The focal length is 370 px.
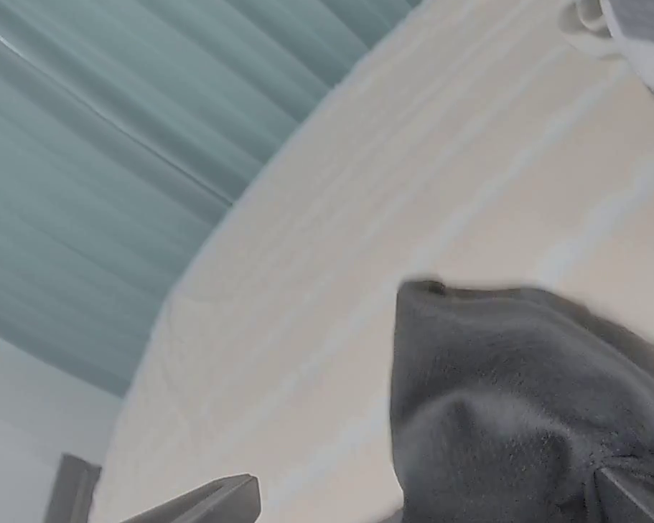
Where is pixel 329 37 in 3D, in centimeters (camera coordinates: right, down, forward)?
(-1.8, -75.5, 118.1)

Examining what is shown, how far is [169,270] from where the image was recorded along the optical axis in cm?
167.9

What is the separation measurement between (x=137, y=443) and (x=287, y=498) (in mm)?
610

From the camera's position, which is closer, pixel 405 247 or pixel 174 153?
pixel 405 247

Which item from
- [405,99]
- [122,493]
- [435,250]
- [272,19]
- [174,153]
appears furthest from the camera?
[174,153]

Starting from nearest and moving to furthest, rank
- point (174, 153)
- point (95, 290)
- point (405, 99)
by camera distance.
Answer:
point (405, 99) → point (174, 153) → point (95, 290)

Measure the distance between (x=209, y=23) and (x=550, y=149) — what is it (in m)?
1.309

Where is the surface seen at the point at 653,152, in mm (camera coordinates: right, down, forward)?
(142, -54, 123)

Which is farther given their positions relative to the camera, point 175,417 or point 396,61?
point 396,61

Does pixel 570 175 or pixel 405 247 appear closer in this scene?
pixel 570 175

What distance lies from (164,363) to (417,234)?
734 mm

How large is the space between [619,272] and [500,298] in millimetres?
53

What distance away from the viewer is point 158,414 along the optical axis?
2.004 feet

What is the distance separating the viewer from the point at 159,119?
130.4 cm

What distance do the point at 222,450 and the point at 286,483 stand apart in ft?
0.424

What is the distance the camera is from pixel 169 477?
0.411 metres

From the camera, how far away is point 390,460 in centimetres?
15.9

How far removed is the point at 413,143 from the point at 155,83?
1.242 meters

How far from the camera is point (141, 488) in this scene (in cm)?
49.9

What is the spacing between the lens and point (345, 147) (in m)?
0.515

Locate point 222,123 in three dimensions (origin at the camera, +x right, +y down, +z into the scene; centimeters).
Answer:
(-38.8, -49.2, 133.0)

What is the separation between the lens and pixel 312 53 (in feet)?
3.963

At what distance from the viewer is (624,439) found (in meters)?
0.078
